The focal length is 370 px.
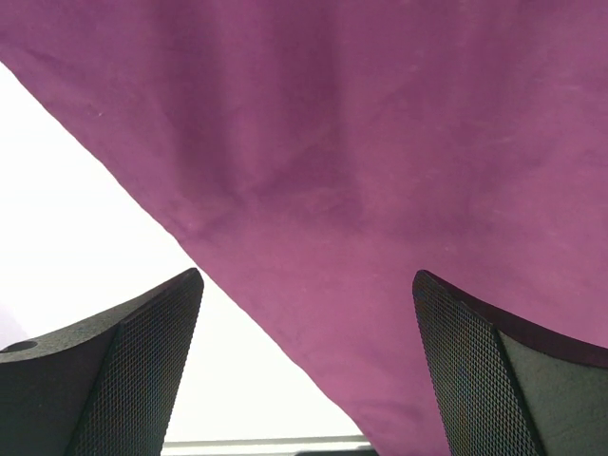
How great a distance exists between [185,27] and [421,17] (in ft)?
0.307

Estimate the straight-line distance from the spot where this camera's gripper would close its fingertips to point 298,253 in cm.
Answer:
5.5

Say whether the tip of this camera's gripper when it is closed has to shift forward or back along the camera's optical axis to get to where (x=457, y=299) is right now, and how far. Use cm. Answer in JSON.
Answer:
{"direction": "back", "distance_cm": 3.7}

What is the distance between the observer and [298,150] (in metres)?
0.174

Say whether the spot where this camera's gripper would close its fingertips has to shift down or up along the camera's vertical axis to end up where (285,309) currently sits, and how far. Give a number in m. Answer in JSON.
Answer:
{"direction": "down", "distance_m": 0.027}

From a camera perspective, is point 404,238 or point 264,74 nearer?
point 264,74

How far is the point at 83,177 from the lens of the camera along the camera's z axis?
0.613 ft

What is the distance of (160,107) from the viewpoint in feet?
0.538

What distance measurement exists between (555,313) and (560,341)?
171 millimetres

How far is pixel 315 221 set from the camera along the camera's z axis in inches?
7.60

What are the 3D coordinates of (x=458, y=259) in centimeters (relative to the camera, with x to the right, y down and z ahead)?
(8.2, 1.6, 20.4)

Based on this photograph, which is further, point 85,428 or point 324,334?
point 324,334

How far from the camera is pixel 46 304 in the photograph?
0.781ft

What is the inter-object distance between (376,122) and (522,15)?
67 mm

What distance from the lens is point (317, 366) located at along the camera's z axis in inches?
9.99

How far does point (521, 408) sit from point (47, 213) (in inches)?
9.01

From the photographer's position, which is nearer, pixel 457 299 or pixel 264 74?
pixel 457 299

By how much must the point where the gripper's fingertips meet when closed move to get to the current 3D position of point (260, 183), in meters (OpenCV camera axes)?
(-0.023, -0.044, 0.034)

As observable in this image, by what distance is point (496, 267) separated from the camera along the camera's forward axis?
205 millimetres

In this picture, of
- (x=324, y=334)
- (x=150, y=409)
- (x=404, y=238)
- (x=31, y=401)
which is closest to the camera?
(x=31, y=401)

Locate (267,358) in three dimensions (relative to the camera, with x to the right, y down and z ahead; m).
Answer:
(-0.030, 0.089, 0.257)

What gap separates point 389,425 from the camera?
28.5 centimetres

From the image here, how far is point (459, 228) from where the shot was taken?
0.633ft

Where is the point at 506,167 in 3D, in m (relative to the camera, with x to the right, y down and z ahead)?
(0.093, -0.030, 0.175)

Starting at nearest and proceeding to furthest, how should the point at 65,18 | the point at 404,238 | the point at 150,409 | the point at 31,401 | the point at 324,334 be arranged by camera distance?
the point at 31,401 < the point at 150,409 < the point at 65,18 < the point at 404,238 < the point at 324,334

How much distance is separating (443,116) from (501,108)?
0.99 inches
